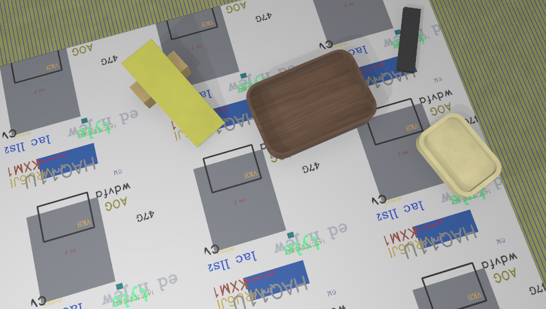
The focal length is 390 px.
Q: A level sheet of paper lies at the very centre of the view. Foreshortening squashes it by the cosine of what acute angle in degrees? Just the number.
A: 10
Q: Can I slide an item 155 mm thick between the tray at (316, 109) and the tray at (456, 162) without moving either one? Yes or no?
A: No
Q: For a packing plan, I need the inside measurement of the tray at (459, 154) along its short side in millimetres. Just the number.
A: 71
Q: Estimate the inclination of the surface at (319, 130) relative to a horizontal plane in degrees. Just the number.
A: 0
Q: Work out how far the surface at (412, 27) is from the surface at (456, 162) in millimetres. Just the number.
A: 234
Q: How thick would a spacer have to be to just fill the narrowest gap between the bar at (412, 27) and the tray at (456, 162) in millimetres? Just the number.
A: 86
